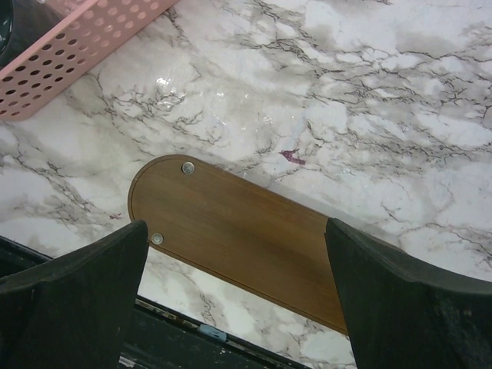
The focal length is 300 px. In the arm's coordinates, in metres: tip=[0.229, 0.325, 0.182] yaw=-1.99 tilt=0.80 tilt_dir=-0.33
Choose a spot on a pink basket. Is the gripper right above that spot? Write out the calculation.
Pink basket: pixel (101, 24)
Going straight down, the gripper lands at: (256, 196)
Gap right in the picture ~ -0.128 m
Gap up in the picture ~ 0.153 m
Picture right, in the arm's axes = (cos(yaw), sin(yaw)) = (cos(-1.99), sin(-1.99)) = (-0.407, -0.913)
Picture up, in the arm's axes = (-sin(yaw), cos(yaw)) = (0.913, -0.407)
Move = gap right * picture right + gap up * picture up = -0.128 * (-0.407, -0.913) + 0.153 * (0.913, -0.407) = (0.192, 0.055) m
Target = tip + move = (0.229, 0.325) + (0.192, 0.055) = (0.421, 0.380) m
Length of the move = sqrt(0.192**2 + 0.055**2) = 0.200 m
Lined up (within 0.02 m)? 0.200 >= 0.02, so no
